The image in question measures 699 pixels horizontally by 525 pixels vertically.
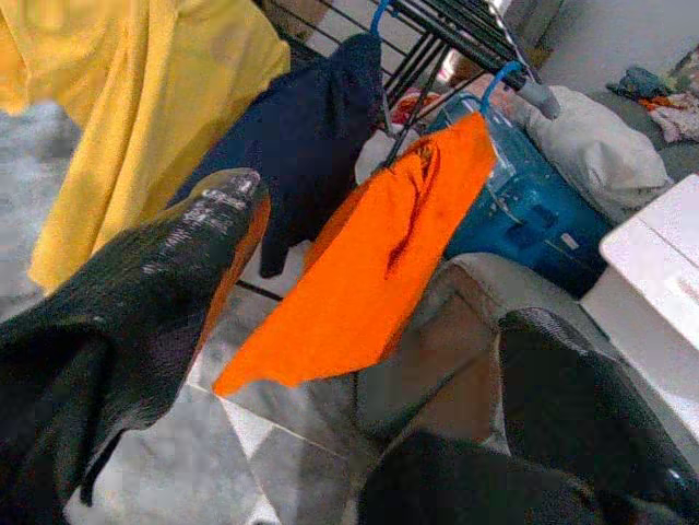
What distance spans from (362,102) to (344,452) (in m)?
0.717

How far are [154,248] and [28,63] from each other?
1.579 ft

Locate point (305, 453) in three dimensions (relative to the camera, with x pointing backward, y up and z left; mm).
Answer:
(-880, -395, 81)

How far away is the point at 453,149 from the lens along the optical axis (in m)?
0.532

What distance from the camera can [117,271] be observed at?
0.060 metres

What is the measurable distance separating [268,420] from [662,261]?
0.764 m

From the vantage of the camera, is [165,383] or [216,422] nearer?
[165,383]

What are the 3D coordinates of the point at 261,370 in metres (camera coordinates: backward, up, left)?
(-0.574, -0.149, 0.110)

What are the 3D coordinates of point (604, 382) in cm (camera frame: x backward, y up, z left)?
(-7.1, -2.0, -4.2)

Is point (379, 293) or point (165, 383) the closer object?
point (165, 383)

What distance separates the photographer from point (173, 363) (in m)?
0.067

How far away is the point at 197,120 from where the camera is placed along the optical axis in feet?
1.811

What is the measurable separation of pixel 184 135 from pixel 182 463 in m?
0.567

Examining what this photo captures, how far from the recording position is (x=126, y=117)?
0.479 m

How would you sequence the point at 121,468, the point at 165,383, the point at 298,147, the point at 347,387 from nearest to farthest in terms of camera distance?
the point at 165,383, the point at 298,147, the point at 121,468, the point at 347,387

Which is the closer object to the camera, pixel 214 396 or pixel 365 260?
pixel 365 260

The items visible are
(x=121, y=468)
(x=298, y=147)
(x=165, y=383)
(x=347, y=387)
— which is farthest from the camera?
(x=347, y=387)

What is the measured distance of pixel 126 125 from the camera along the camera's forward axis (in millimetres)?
484

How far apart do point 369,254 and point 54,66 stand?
376 millimetres

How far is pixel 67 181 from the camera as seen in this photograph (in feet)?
1.637

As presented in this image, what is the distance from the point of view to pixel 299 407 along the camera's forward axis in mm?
947

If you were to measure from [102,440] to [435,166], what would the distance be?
0.493 metres

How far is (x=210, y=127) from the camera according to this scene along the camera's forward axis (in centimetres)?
57.2
